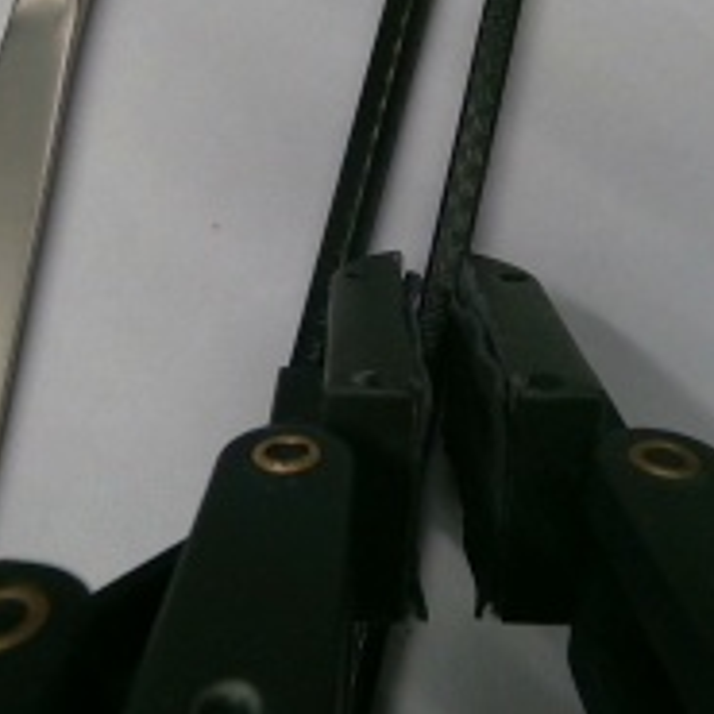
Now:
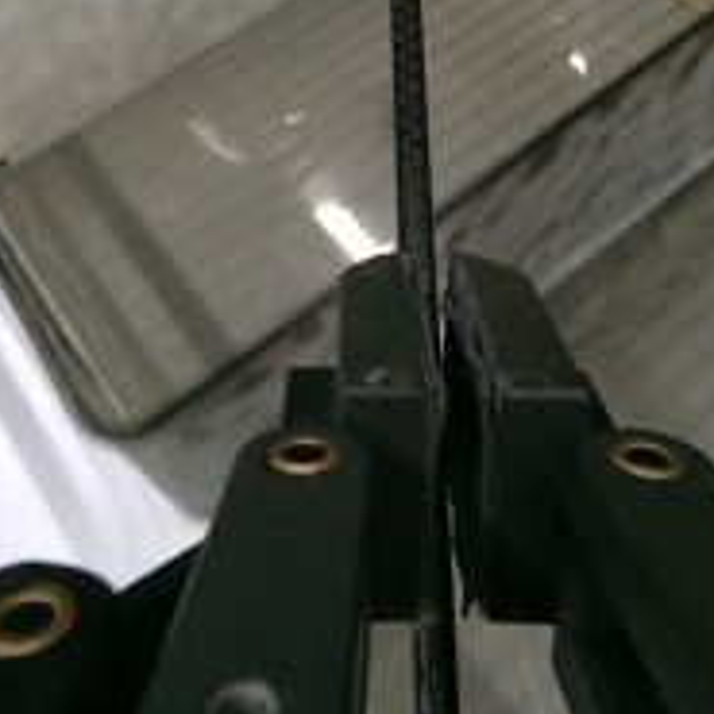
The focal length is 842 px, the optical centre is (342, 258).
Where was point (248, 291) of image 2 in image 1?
out of view
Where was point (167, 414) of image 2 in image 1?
out of view
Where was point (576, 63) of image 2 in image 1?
out of view
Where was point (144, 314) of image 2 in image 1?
out of view
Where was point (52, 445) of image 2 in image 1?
out of view
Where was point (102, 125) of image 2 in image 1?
out of view
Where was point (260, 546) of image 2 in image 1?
on the gripper
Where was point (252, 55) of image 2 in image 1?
out of view
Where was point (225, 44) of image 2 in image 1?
out of view
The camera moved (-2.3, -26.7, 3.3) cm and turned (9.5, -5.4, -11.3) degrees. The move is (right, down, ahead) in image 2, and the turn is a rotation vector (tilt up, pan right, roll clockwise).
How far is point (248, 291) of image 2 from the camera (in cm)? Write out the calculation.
Same point in image 1: out of view, so can't triangulate
Estimated depth ≈ 25.7 cm
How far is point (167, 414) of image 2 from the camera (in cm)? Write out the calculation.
Same point in image 1: out of view, so can't triangulate
Estimated depth ≈ 15.8 cm
